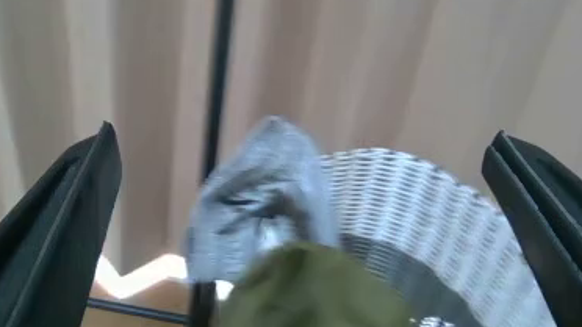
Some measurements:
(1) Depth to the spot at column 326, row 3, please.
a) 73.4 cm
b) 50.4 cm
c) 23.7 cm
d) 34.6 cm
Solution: a
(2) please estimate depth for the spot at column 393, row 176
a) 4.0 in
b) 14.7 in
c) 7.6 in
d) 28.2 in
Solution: d
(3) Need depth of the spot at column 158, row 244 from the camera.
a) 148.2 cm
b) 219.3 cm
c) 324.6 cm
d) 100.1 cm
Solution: d
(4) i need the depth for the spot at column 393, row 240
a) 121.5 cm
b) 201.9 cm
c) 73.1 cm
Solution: c
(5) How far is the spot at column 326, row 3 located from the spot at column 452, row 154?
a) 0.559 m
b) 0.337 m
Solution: b
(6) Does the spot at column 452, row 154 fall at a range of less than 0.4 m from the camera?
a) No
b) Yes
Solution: a
